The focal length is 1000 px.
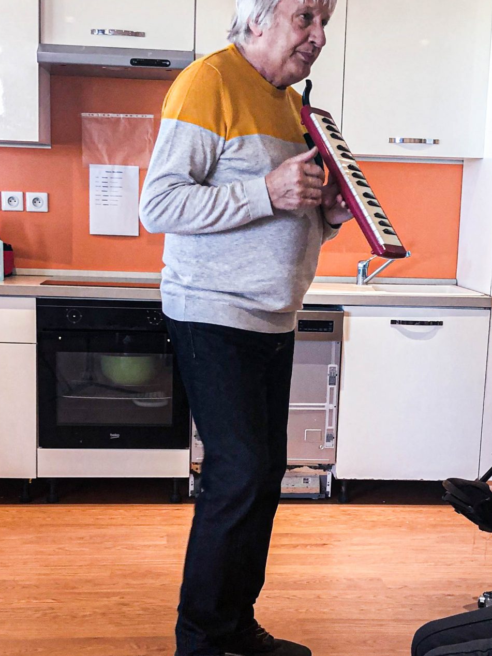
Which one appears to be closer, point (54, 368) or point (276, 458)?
point (276, 458)

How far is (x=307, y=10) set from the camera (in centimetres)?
215

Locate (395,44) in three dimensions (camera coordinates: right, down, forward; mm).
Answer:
(601, -1127, 4107)

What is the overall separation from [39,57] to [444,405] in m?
2.09

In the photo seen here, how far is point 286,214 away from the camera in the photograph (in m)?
2.18

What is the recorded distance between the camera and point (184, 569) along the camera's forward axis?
2307mm

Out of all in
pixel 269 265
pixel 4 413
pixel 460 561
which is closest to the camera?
pixel 269 265

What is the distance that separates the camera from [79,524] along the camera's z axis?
3618mm

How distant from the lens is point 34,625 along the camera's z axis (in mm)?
2677

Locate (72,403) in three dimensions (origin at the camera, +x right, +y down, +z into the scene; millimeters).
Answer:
(-665, 294, 3887)

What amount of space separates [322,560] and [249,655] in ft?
2.78

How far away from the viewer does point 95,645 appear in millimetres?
2553

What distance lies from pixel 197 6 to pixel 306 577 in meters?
2.26

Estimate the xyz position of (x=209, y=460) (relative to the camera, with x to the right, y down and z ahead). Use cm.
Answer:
(-8, 29, 220)

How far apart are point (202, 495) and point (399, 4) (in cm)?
259

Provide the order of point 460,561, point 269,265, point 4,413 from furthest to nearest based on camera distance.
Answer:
point 4,413 → point 460,561 → point 269,265

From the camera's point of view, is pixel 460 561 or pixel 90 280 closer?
pixel 460 561

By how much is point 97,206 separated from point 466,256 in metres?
1.63

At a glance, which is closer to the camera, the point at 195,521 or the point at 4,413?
the point at 195,521

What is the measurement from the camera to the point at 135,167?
175 inches

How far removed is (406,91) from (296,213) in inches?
84.1

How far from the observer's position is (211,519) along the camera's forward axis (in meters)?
2.20

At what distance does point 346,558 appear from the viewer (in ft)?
10.7
